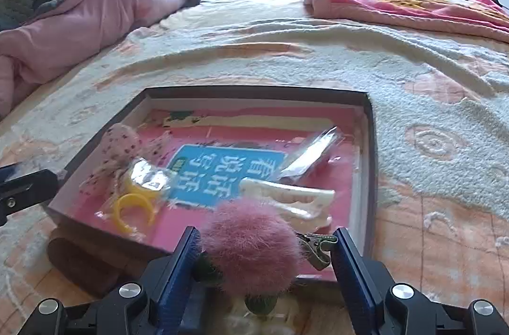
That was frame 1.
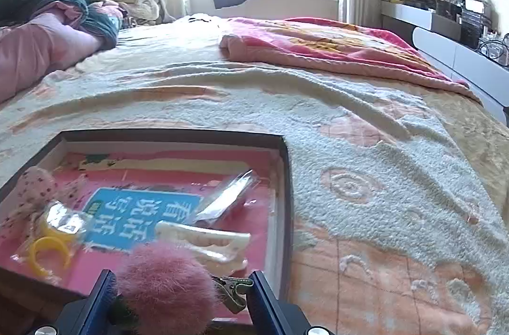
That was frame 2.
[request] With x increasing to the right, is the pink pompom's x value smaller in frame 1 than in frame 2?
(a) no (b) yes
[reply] a
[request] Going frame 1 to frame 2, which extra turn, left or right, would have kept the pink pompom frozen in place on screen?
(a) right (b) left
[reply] b
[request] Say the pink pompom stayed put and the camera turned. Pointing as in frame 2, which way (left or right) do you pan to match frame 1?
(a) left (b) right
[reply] a
